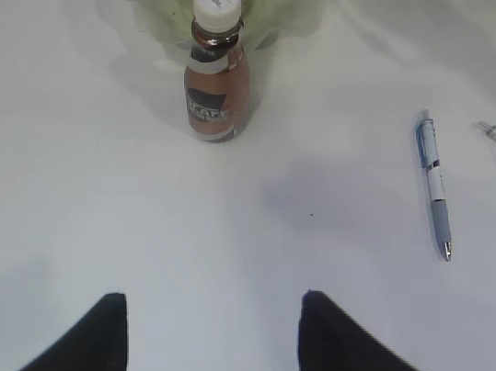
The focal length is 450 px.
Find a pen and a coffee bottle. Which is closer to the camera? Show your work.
Pen: pixel (426, 130), depth ≈ 43.6 cm
Coffee bottle: pixel (217, 69), depth ≈ 34.4 cm
Depths: 34.4 < 43.6
Closer: coffee bottle
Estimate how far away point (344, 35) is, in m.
0.485
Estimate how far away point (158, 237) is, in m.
0.419
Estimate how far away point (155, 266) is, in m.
0.411
